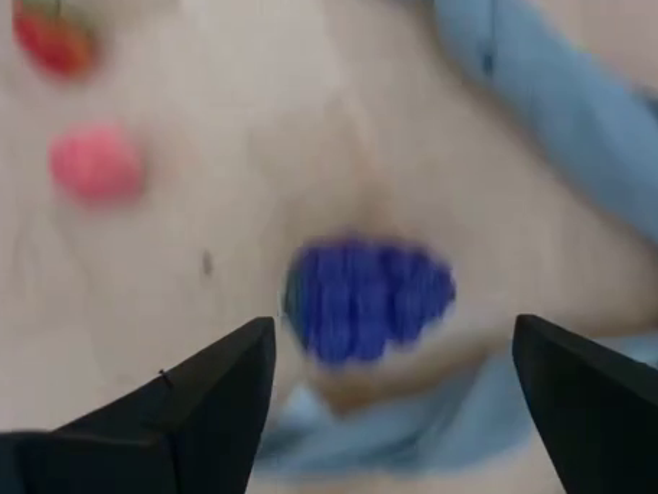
Would moving the gripper left in the camera's view bring it closer to the pink ball?
(A) no
(B) yes
B
Scanning the camera image from right to left, does the pink ball show up earlier than the gripper?
(A) yes
(B) no
B
